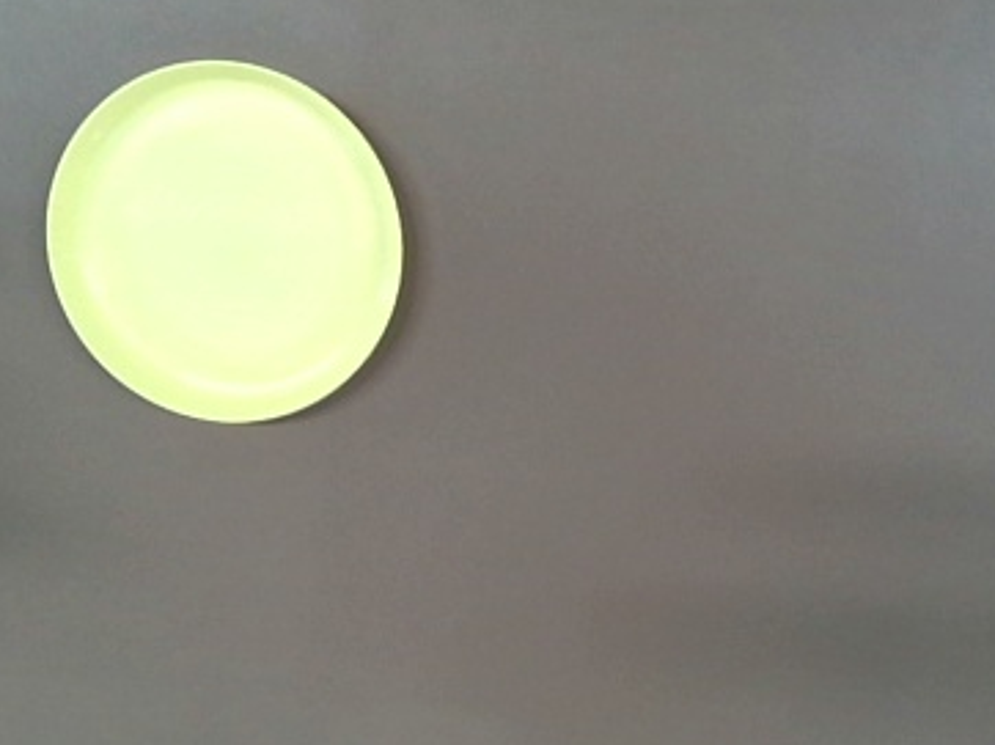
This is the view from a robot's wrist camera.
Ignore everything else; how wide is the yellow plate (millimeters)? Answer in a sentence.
It measures about 188 mm.
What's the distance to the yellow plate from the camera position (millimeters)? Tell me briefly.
Somewhere near 563 mm.
